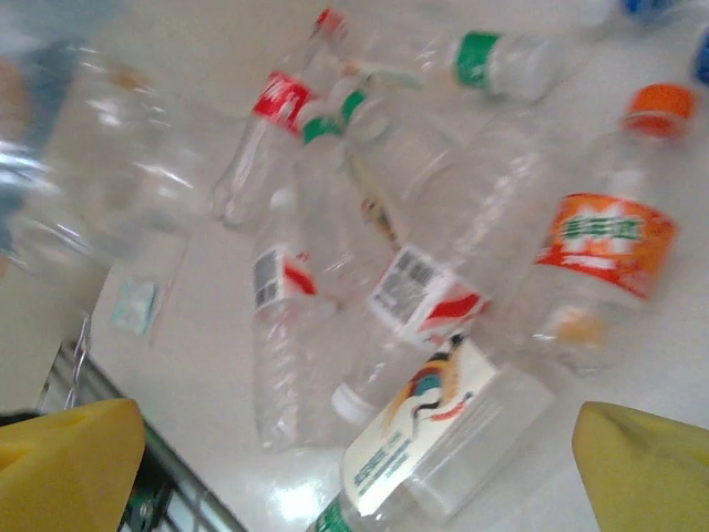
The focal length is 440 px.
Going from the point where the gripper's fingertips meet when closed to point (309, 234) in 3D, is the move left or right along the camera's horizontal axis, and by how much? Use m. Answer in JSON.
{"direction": "left", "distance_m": 0.034}

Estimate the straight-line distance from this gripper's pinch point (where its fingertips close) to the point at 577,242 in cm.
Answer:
17.2

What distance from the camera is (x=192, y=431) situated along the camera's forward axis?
17.73 inches

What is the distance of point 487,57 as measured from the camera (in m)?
0.298

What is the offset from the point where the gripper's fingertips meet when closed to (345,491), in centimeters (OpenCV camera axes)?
(-0.6, 10.0, 16.2)

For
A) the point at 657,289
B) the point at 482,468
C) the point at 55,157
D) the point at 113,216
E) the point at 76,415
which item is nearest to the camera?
the point at 76,415

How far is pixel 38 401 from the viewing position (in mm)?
711

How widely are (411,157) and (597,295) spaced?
6.13 inches

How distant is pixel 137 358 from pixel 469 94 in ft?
1.635

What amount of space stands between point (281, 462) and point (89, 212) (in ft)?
1.829

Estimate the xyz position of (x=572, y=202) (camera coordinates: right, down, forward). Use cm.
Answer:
(11.5, -3.3, 22.7)

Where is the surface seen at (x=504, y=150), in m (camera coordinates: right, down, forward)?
(0.092, -0.070, 0.261)

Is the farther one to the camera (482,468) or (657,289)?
(482,468)

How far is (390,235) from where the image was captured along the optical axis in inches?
12.34

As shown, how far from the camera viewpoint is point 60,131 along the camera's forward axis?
64.9 cm

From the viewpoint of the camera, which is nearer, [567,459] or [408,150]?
[567,459]

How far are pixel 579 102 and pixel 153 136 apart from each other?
594 mm

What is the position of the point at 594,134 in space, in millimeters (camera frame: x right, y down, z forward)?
(159, -86, 284)

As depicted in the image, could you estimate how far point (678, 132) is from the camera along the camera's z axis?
0.223m

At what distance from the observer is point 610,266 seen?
207 millimetres

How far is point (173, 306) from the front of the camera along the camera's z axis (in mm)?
540

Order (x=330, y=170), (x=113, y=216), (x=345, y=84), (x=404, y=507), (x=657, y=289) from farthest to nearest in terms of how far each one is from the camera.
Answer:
1. (x=113, y=216)
2. (x=345, y=84)
3. (x=330, y=170)
4. (x=404, y=507)
5. (x=657, y=289)

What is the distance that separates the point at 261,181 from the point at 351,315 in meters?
0.202

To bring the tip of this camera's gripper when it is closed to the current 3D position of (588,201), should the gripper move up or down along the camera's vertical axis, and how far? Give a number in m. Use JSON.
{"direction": "up", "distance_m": 0.067}

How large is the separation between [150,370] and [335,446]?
31.5 centimetres

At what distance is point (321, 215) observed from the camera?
0.334 metres

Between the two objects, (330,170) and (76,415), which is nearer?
(76,415)
